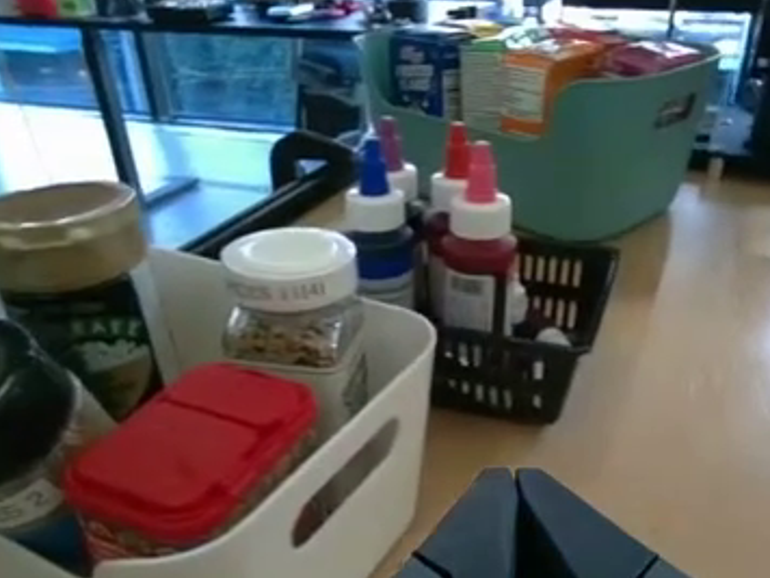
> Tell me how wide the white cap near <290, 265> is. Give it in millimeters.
41
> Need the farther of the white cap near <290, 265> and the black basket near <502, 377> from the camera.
black basket
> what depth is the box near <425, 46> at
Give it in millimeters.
574
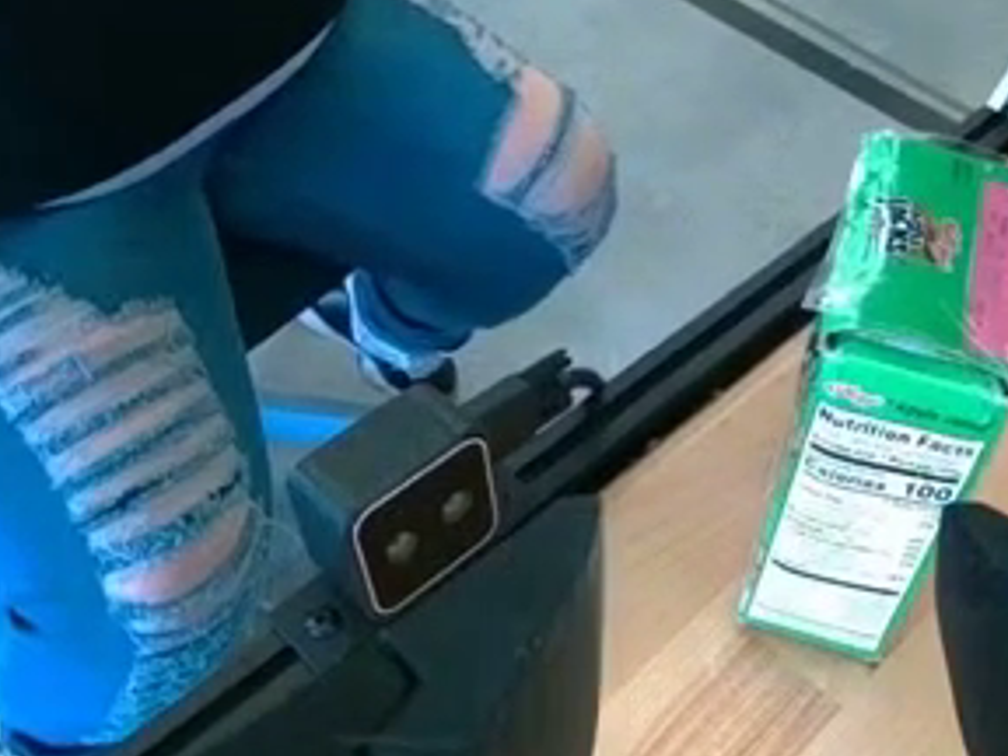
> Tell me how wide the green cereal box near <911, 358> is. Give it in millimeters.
42
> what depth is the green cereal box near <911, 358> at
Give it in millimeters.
229
